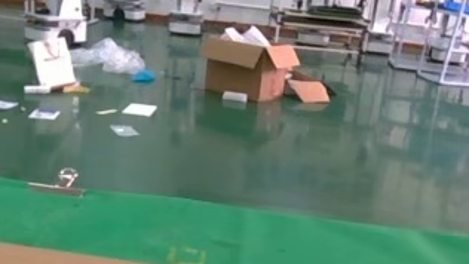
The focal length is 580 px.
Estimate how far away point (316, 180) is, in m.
3.005
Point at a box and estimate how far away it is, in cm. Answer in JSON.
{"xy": [251, 70], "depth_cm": 398.4}
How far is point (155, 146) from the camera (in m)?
3.207
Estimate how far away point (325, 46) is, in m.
5.660
